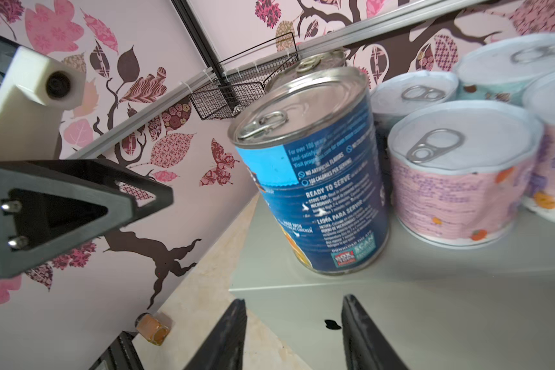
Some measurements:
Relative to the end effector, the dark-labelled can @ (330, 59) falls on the right.
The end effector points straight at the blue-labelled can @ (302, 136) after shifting 0.6 cm right and 6.1 cm up.
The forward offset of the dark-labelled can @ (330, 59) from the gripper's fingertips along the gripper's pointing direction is 14.8 cm.
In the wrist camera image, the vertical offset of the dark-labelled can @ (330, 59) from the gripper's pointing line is 9.2 cm up.
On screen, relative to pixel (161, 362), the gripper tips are higher.
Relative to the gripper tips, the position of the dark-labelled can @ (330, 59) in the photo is higher.
